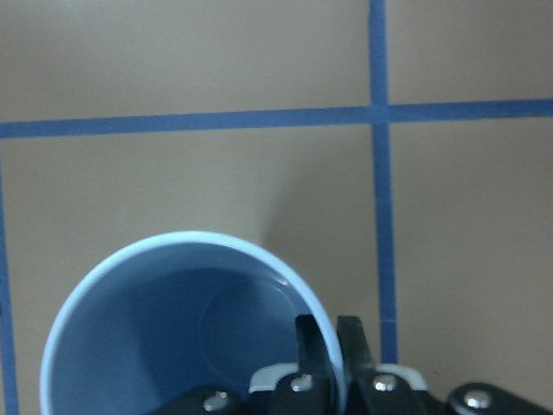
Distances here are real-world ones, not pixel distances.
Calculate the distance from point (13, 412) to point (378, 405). 0.311 metres
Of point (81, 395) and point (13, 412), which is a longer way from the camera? Point (13, 412)
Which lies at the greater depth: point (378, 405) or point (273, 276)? Point (273, 276)
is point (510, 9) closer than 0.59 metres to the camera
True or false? True
